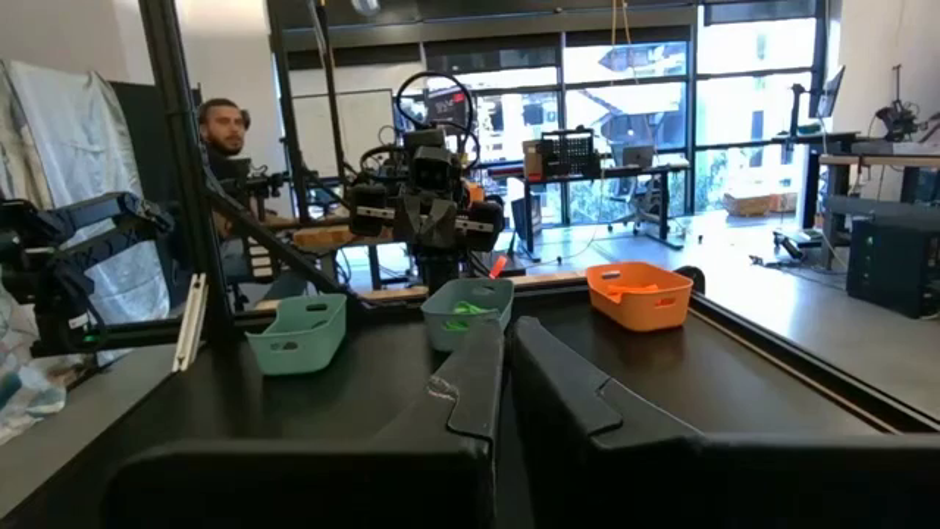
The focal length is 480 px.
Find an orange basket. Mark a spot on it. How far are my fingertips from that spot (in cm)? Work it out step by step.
Where the fingertips would meet: pixel (516, 344), depth ≈ 10.9 cm
Orange basket: pixel (641, 294), depth ≈ 62.5 cm
Ahead = object depth - fingertip depth = 62.5 - 10.9 = 51.6 cm
Right of the fingertips ≈ 21.3 cm
Down from the fingertips ≈ 2.3 cm
Distance = √(ahead² + right² + down²) = √(51.6² + 21.3² + 2.3²) = 55.9 cm
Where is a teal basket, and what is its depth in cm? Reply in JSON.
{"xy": [464, 294], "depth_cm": 73.3}
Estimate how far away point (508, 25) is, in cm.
471.7
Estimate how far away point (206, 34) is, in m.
3.907
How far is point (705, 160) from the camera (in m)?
4.669
